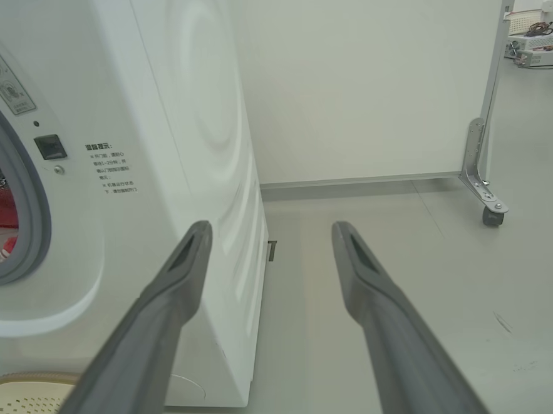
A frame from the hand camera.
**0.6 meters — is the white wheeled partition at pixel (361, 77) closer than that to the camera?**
No.

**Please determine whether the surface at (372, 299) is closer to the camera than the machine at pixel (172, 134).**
Yes.

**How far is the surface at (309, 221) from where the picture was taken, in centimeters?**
~97.1 centimeters.

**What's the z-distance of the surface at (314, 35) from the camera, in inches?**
~30.7 inches.

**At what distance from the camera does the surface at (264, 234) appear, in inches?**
~33.0 inches.

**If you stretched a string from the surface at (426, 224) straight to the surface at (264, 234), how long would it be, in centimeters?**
~45.9 centimeters.

